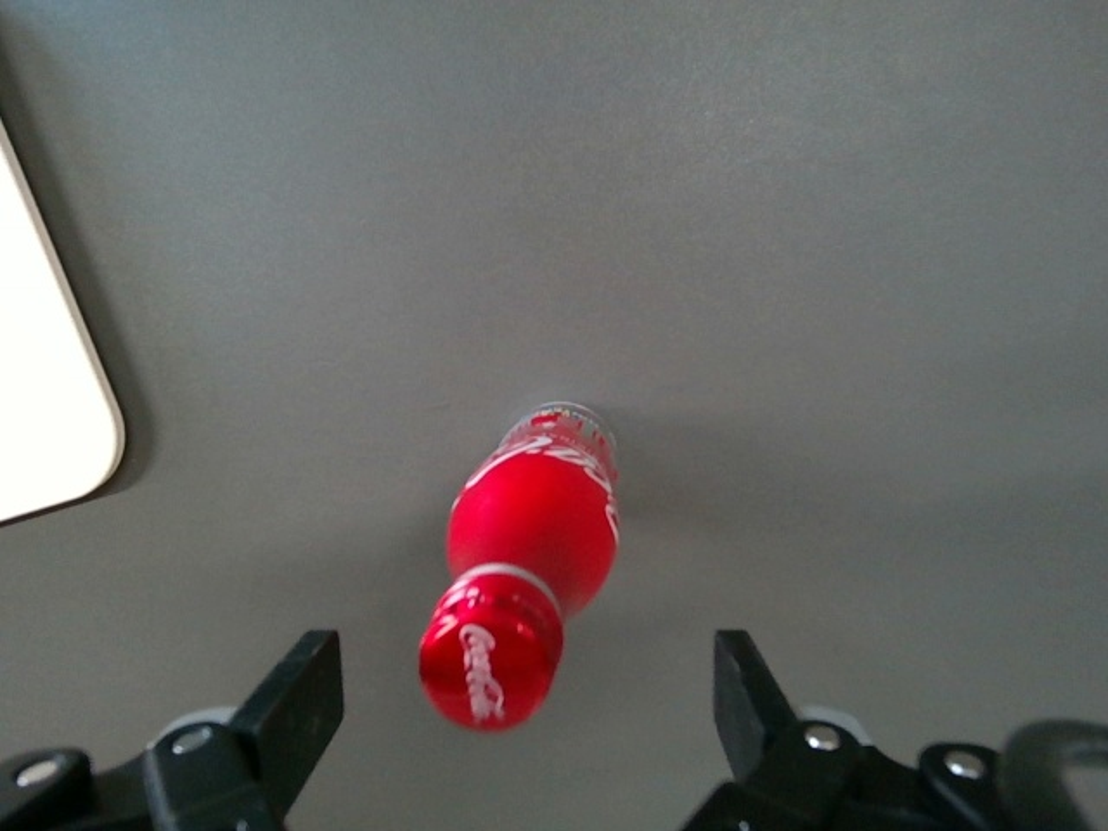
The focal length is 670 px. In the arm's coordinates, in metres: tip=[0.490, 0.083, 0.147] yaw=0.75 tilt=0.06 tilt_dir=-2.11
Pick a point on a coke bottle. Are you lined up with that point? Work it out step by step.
Coke bottle: at (528, 556)
Going straight down, the gripper lands at: (519, 645)
Gap right in the image ≈ 0.002 m
Gap up in the image ≈ 0.020 m
Image right, in the arm's axes = (cos(yaw), sin(yaw)) = (cos(0.75), sin(0.75)) = (0.732, 0.682)
Image up, in the arm's axes = (-sin(yaw), cos(yaw)) = (-0.682, 0.732)
Move = gap right × image right + gap up × image up = 0.002 × (0.732, 0.682) + 0.020 × (-0.682, 0.732) = (-0.012, 0.016) m
Goal = tip + move = (0.490, 0.083) + (-0.012, 0.016) = (0.478, 0.099) m
Distance to move = √((-0.012)² + 0.016²) = 0.02000 m
Lined up (within 0.02 m)? 0.02000 ≥ 0.02, so no
